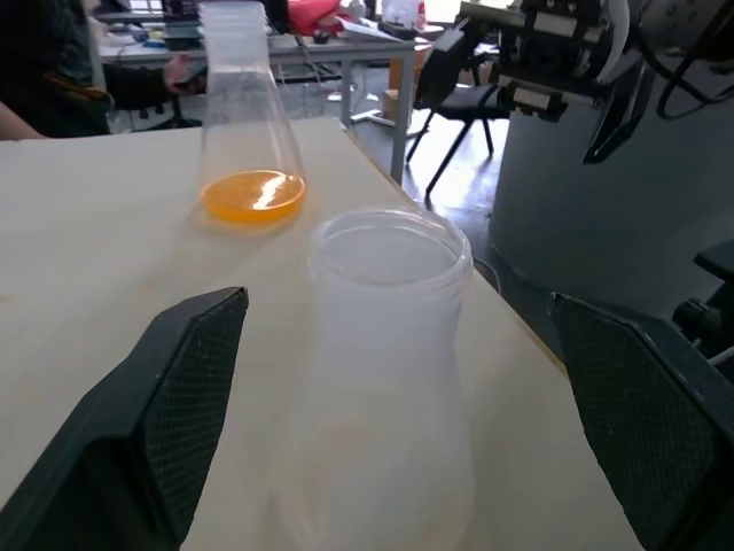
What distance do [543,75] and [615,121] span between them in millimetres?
50

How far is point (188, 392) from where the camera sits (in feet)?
0.225

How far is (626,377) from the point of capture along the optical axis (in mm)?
72

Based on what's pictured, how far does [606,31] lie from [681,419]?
23.6 centimetres

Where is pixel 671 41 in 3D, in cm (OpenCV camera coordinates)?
(17.2, -12.9, 24.6)

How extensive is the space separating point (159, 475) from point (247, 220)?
0.339 m

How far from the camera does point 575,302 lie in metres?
0.093

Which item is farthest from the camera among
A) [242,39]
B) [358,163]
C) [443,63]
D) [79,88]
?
[79,88]

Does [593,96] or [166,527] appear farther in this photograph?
[593,96]

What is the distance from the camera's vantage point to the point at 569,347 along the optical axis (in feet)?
0.307

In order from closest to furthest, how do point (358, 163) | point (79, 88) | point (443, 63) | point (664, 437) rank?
1. point (664, 437)
2. point (443, 63)
3. point (358, 163)
4. point (79, 88)

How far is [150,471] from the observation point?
0.059 m

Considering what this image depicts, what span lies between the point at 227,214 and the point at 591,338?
1.112 ft

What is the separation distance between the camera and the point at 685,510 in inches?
2.39

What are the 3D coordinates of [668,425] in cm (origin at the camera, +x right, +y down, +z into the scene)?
(4.4, 2.1, 6.3)

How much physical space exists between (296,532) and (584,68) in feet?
0.879

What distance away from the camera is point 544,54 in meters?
0.251

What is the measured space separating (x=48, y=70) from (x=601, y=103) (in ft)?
3.384

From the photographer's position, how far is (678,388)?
6.2 centimetres

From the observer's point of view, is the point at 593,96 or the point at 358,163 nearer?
the point at 593,96

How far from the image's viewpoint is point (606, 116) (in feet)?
0.845

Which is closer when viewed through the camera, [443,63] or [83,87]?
[443,63]

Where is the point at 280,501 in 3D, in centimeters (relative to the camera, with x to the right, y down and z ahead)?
(-3.2, 9.0, 18.2)
